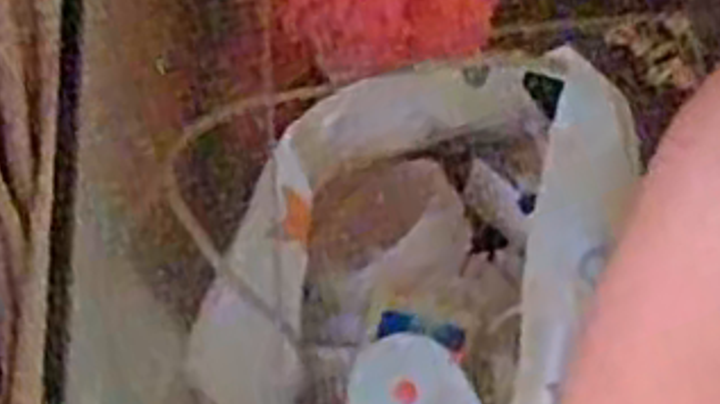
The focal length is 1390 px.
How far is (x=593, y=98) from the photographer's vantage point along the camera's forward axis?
583 millimetres

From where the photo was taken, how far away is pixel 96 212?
1.951ft

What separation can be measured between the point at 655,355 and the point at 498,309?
12.57 inches

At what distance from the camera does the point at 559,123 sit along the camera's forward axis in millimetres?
584

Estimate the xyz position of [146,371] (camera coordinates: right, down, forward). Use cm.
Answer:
(-9.3, 7.4, 61.6)

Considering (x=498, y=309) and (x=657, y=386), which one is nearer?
(x=657, y=386)

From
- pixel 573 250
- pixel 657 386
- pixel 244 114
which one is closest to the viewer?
pixel 657 386

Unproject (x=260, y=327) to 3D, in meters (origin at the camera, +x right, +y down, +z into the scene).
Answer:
(-0.045, 0.056, 0.630)

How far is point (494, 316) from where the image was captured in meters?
0.64

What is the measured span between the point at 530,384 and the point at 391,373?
0.09m

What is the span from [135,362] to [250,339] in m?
0.05

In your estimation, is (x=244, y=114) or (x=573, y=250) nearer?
(x=573, y=250)

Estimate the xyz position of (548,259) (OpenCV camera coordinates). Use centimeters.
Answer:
(7.6, 2.3, 55.6)

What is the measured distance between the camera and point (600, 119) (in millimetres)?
582

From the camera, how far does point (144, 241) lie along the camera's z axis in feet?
1.99

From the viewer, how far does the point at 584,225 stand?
1.815 ft

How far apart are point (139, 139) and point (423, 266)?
15.0 cm

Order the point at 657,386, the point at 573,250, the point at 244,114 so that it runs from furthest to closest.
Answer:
the point at 244,114
the point at 573,250
the point at 657,386

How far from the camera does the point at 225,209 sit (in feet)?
2.06

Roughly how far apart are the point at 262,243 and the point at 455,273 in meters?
0.11

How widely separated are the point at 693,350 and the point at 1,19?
0.36m

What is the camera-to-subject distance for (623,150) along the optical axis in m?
0.58
